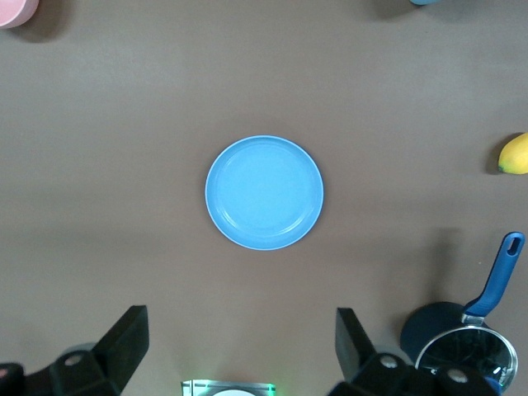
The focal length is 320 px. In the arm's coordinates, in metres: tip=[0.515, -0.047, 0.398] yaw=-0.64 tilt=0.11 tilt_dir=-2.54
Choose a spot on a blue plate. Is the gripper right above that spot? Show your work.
Blue plate: at (265, 181)
Spot straight below the gripper: (265, 183)
Gap right in the image: about 0.000 m
Gap up in the image: about 0.002 m
Image right, in the arm's axes = (cos(yaw), sin(yaw)) = (cos(-0.64), sin(-0.64)) = (0.802, -0.597)
Image up, in the arm's axes = (-sin(yaw), cos(yaw)) = (0.597, 0.802)
Move = gap right * image right + gap up * image up = 0.000 * (0.802, -0.597) + 0.002 * (0.597, 0.802) = (0.001, 0.002) m
Goal = tip + move = (0.515, -0.047) + (0.001, 0.002) = (0.516, -0.045) m
Distance to move = sqrt(0.001^2 + 0.002^2) = 0.002 m
Lined up (within 0.02 m)? 0.002 < 0.02, so yes
